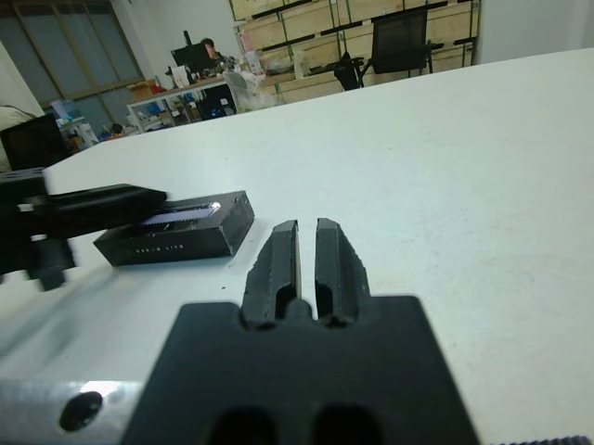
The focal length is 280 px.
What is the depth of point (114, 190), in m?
0.221
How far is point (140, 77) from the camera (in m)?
4.508
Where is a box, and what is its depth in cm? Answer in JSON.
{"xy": [176, 229], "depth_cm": 21.2}
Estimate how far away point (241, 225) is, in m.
0.230
